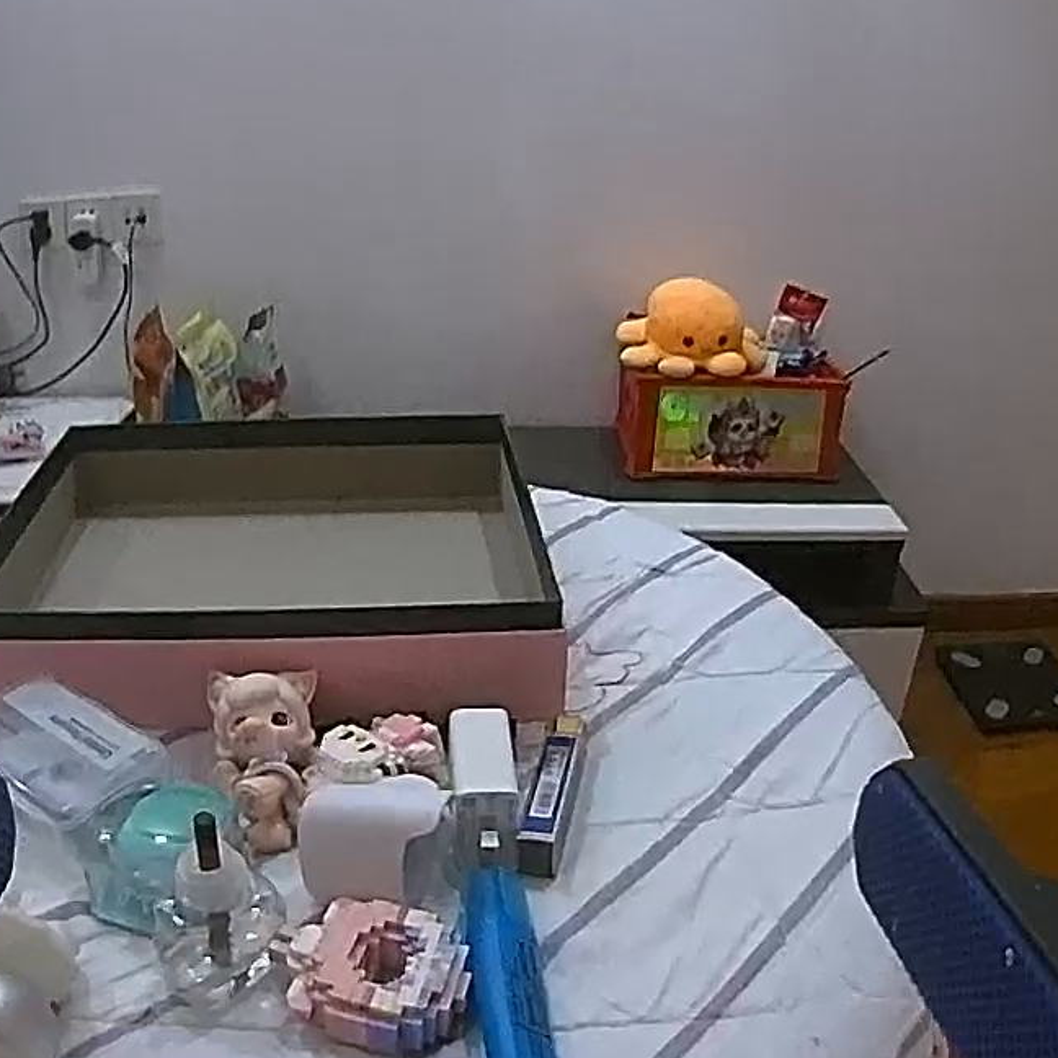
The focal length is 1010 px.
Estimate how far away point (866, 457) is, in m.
1.637
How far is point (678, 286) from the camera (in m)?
1.381
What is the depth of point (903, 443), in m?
1.623
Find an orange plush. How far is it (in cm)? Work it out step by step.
Pixel: (688, 332)
Edges: (619, 325), (750, 329)
Apparent span = √((750 - 619)² + (329 - 325)²) = 131 px
Actual span ≈ 19.1 cm
Distance = focal length · actual span / apparent span = 1010 · 19.1 / 131 = 147.3 cm
